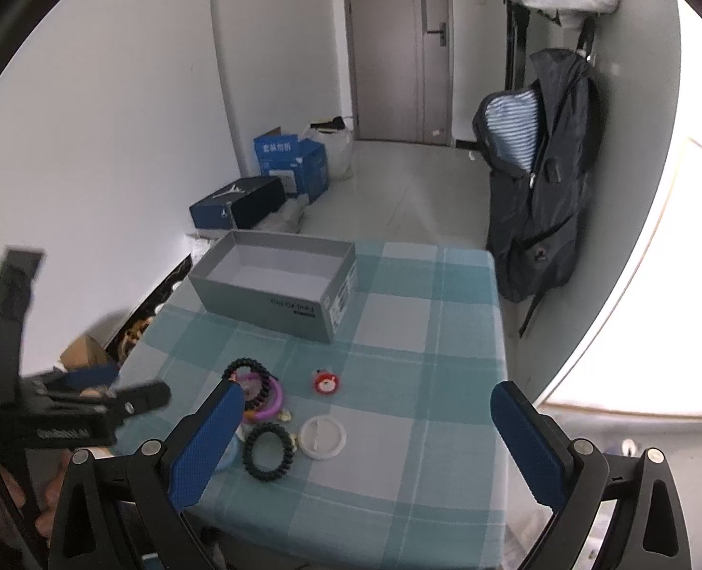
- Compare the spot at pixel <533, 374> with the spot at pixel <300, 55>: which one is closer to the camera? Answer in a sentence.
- Between the spot at pixel <533, 374> and the spot at pixel <300, 55>, the lens is nearest to the spot at pixel <533, 374>.
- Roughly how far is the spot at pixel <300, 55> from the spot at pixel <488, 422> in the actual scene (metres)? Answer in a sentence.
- The distance from the spot at pixel <300, 55> to the spot at pixel <488, 422> is 2.124 m.
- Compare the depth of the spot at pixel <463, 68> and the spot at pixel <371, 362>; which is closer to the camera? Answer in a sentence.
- In the comparison between the spot at pixel <463, 68> and the spot at pixel <371, 362>, the closer to the camera is the spot at pixel <371, 362>.
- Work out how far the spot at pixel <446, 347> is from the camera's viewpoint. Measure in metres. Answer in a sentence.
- The range from the camera to the spot at pixel <446, 347> is 0.284 m.
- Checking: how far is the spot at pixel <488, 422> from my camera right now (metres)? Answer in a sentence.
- As far as I can tell, the spot at pixel <488, 422> is 0.217 m from the camera.
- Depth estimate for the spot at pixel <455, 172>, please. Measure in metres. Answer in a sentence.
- In camera coordinates, the spot at pixel <455, 172> has a depth of 1.734 m.
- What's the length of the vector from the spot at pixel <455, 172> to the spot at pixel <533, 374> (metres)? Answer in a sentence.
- The spot at pixel <455, 172> and the spot at pixel <533, 374> are 1.535 m apart.
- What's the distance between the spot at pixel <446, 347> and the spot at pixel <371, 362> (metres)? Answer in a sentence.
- The estimated distance from the spot at pixel <371, 362> to the spot at pixel <446, 347> is 0.078 m.
